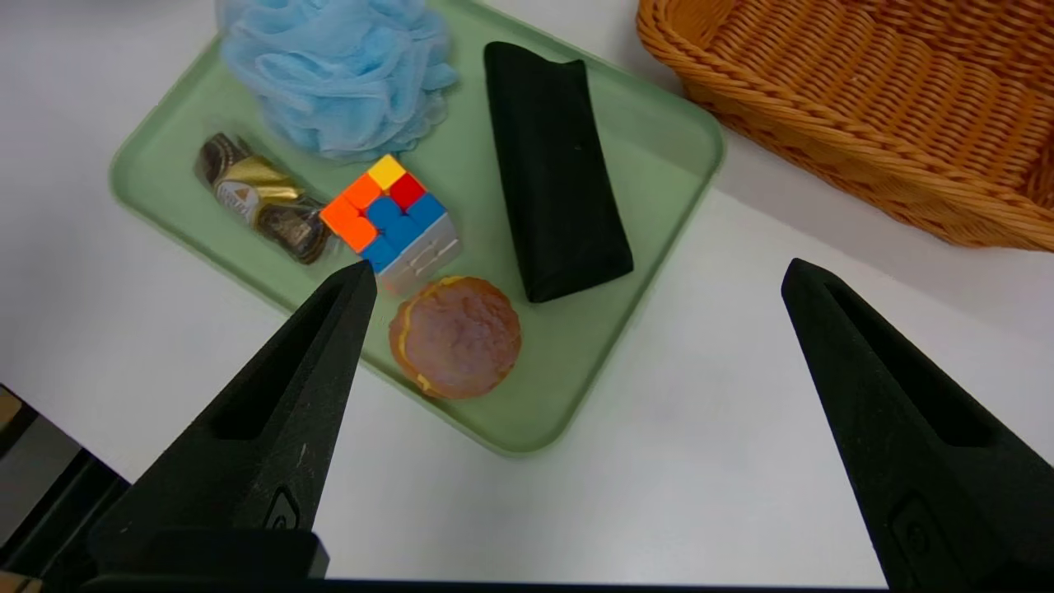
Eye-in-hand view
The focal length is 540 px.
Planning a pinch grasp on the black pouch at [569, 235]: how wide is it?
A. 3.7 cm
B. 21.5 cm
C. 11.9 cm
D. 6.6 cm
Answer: D
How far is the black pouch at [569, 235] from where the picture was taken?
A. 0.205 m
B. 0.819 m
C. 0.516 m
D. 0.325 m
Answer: D
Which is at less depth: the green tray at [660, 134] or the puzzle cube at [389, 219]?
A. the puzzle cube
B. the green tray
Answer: A
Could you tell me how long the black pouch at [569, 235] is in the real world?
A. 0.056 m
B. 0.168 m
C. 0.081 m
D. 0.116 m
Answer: B
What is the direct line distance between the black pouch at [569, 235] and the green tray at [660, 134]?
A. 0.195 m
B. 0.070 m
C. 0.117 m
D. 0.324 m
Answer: C
